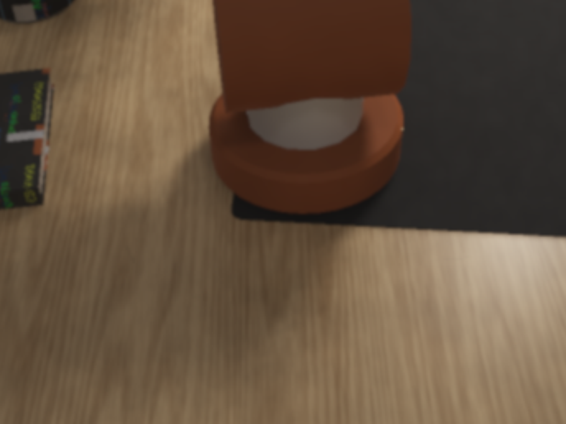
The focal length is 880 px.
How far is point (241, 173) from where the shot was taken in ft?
1.876

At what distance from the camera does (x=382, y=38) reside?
51.1 cm

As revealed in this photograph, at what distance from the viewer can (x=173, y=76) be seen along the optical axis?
69.8 centimetres

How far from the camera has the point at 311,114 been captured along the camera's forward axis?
0.554 metres

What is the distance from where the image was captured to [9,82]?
0.671 meters
